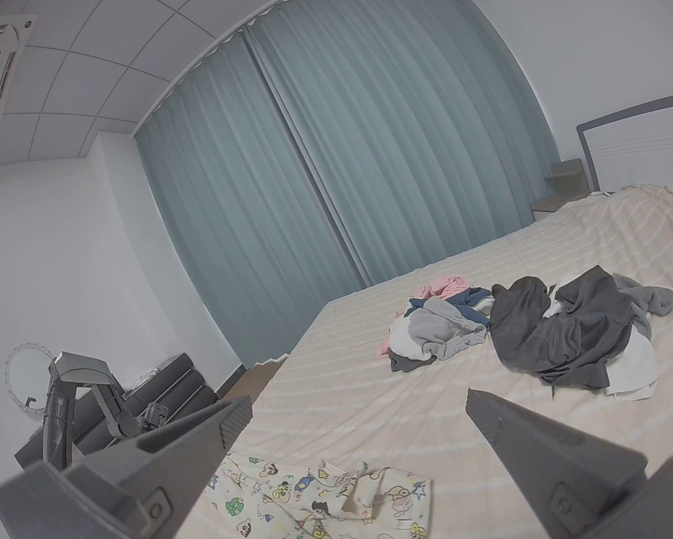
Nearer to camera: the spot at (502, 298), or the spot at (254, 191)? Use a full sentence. Between the spot at (502, 298) and the spot at (254, 191), the lens is nearest to the spot at (502, 298).
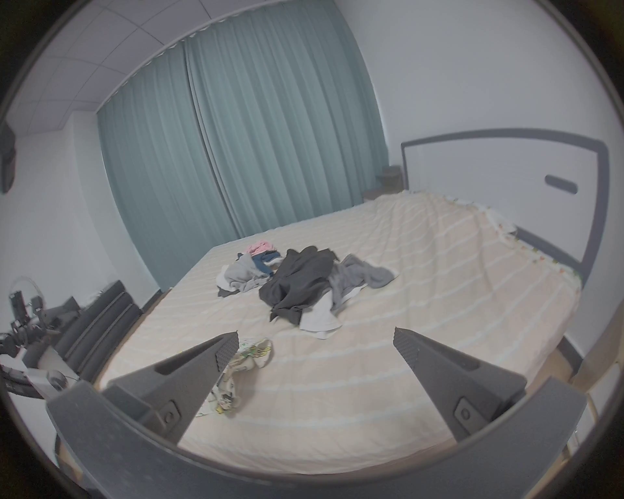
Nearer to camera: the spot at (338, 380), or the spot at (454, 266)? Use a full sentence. Between the spot at (338, 380) and the spot at (454, 266), the lens is nearest to the spot at (338, 380).
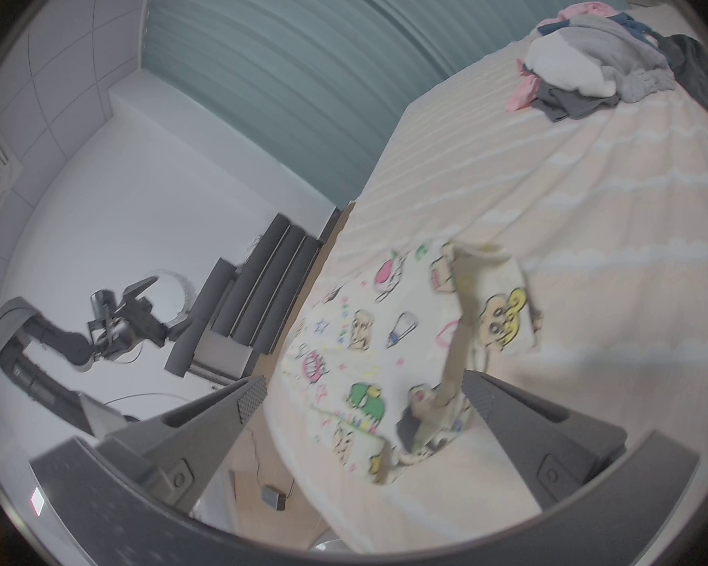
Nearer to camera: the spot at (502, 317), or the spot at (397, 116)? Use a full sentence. Between the spot at (502, 317) and the spot at (397, 116), the lens is nearest to the spot at (502, 317).
